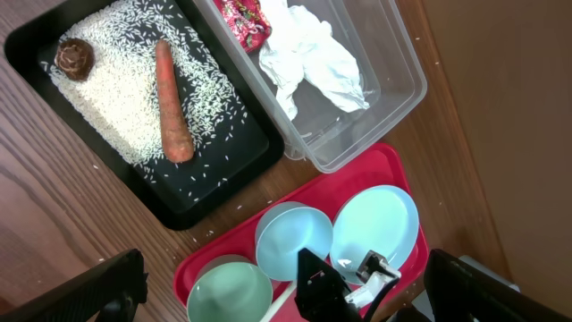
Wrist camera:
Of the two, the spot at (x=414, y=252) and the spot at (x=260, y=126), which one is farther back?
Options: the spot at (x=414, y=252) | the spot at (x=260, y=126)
the spot at (x=414, y=252)
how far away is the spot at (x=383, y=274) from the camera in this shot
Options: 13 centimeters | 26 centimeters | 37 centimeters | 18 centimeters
37 centimeters
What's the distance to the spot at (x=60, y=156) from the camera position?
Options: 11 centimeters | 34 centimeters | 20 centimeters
34 centimeters
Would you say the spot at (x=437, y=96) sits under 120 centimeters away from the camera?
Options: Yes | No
Yes
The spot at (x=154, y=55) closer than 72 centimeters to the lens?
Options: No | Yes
Yes
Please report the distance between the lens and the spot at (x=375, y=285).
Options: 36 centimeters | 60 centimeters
36 centimeters
